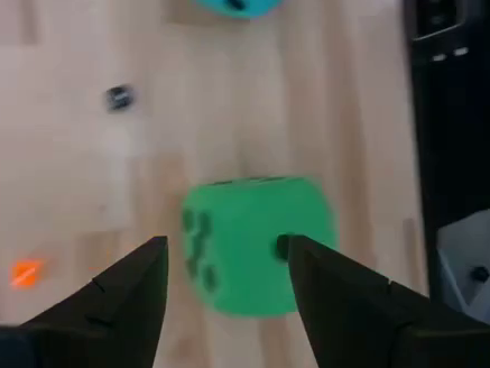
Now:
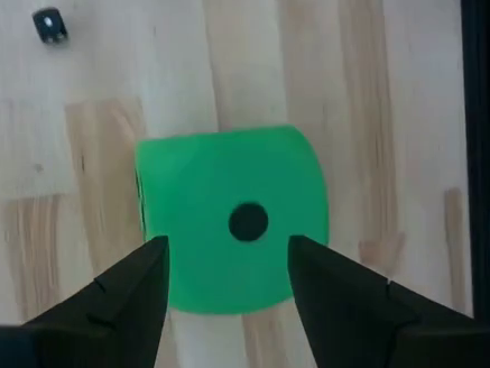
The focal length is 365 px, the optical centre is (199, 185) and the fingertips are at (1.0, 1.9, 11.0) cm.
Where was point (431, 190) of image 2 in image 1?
[394, 219]
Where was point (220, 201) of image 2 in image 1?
[262, 232]
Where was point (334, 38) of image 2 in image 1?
[323, 107]
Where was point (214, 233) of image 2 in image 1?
[260, 256]
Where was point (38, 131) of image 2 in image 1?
[105, 179]
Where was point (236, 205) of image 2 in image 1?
[274, 236]
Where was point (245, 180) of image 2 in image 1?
[275, 216]
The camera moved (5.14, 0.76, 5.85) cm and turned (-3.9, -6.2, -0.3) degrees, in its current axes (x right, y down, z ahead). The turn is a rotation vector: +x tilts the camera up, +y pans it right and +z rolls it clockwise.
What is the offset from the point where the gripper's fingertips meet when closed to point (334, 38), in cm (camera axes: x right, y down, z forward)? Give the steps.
In image 1: (323, 107)
Lens distortion: small
With the camera's turn undone = (323, 107) rotated by (3.9, 6.2, 0.3) degrees = (372, 77)
Parallax in y = 77 − 38 = 39 px
Pixels from centre = 77 − 185 = -108 px
Depth = (focal length × move down − pixels from centre × move ahead) ÷ parallax = (365 × 0.76 − (-108) × 5.85) ÷ 39 = (277.4 − (-631.8)) ÷ 39 = 909.2 ÷ 39 = 23.3 cm
Right of the camera = (x − centre x) × depth ÷ focal length = (334 − 199) × 23.3 ÷ 365 = 8.6 cm
Down from the camera = (y − centre y) × depth ÷ focal length = (38 − 185) × 23.3 ÷ 365 = -9.4 cm
From the fingertips = (right, down, depth) − fingertips = (8.6, -9.4, 23.3) − (1.0, 1.9, 11.0) = (7.6, -11.3, 12.3) cm
Would the fingertips close on that exact spot? no
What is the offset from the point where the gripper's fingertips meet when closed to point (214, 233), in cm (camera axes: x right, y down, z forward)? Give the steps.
In image 1: (260, 256)
Lens distortion: small
With the camera's turn undone = (260, 256) rotated by (3.9, 6.2, 0.3) degrees = (300, 232)
Parallax in x = 300 − 214 = 86 px
Pixels from centre = 300 − 199 = 101 px
Depth = (focal length × move right − pixels from centre × move ahead) ÷ parallax = (365 × 5.14 − 101 × 5.85) ÷ 86 = (1876.1 − 590.85) ÷ 86 = 1285.25 ÷ 86 = 14.9 cm
Right of the camera = (x − centre x) × depth ÷ focal length = (214 − 199) × 14.9 ÷ 365 = 0.6 cm
Down from the camera = (y − centre y) × depth ÷ focal length = (233 − 185) × 14.9 ÷ 365 = 2.0 cm
From the fingertips = (right, down, depth) − fingertips = (0.6, 2.0, 14.9) − (1.0, 1.9, 11.0) = (-0.4, 0.1, 3.9) cm
Would the fingertips close on that exact spot? no
